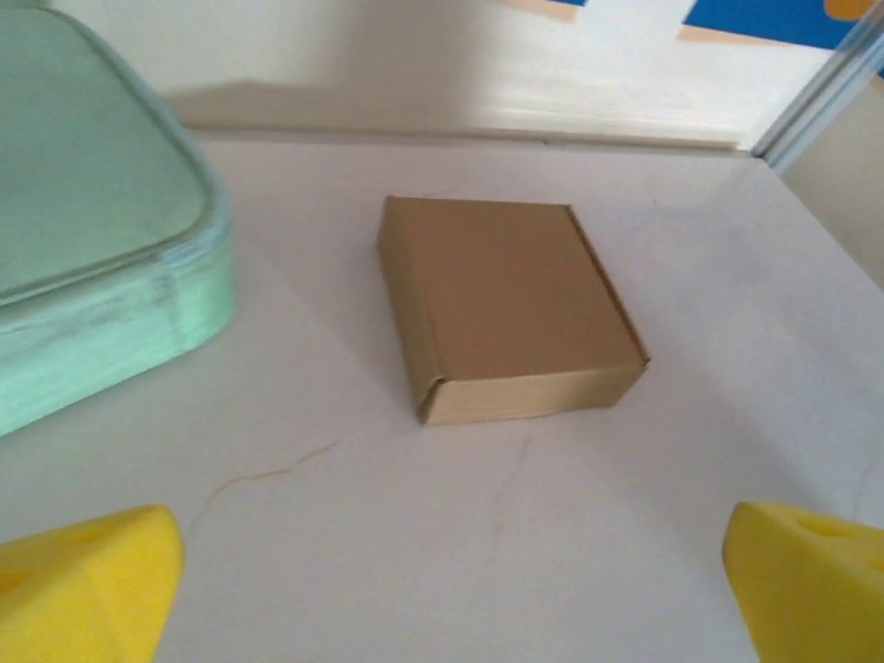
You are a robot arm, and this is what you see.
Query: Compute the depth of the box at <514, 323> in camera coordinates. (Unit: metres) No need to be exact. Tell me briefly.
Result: Depth: 0.35 m.
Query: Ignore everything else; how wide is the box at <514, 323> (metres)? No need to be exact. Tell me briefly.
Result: 0.16 m wide.
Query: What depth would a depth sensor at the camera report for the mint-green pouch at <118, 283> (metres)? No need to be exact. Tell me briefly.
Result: 0.25 m or so.
